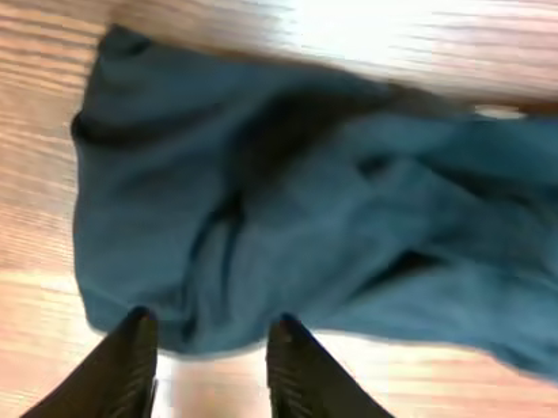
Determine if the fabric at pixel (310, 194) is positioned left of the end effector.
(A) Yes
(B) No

(B) No

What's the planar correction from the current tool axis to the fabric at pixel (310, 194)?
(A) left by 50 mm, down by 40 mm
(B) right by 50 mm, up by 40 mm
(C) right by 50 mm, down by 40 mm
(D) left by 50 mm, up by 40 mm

(C) right by 50 mm, down by 40 mm

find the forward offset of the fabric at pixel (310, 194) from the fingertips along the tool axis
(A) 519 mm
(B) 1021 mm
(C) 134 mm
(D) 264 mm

(C) 134 mm

